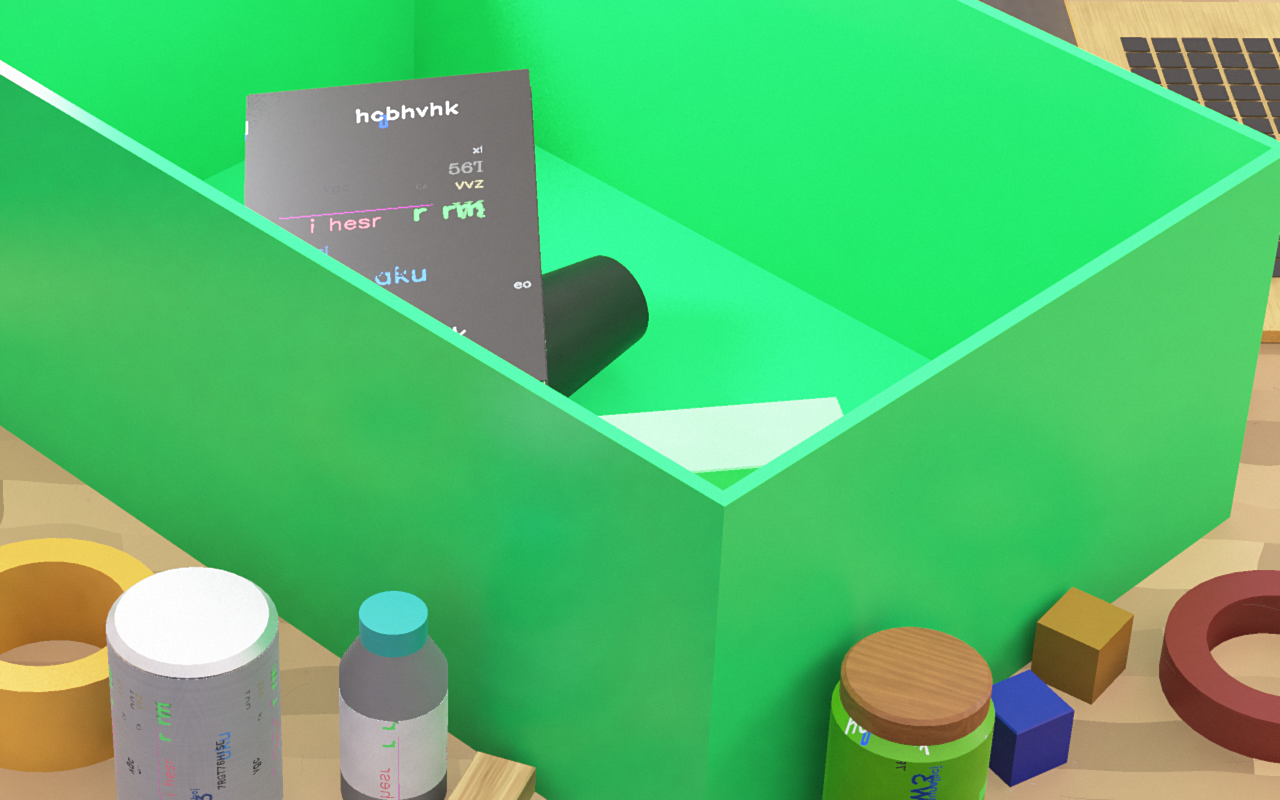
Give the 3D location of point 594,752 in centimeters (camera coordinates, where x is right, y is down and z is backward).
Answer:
(-2.0, 15.6, -154.4)

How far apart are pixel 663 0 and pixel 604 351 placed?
220 mm

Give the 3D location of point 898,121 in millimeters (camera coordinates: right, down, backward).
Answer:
(134, -145, -1817)

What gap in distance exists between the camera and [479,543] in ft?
5.050

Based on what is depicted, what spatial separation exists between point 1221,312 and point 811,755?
30.5cm

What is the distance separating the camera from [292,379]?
1590mm

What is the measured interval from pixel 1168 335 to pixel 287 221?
464 mm

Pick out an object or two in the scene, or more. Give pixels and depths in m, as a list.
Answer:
- can [195, 688]: 1.487 m
- block [1082, 645]: 1.639 m

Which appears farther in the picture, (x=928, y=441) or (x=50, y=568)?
(x=50, y=568)

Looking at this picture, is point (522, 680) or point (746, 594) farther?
point (522, 680)

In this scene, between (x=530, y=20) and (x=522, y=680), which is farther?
(x=530, y=20)

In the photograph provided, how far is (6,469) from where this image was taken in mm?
1770

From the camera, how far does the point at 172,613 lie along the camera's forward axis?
1511 millimetres

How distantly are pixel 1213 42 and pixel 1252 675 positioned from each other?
0.589 metres

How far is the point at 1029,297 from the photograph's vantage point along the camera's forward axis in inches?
70.97

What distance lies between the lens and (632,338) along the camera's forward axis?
1.826m

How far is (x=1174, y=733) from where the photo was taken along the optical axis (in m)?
1.640

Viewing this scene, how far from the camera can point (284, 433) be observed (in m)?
1.613
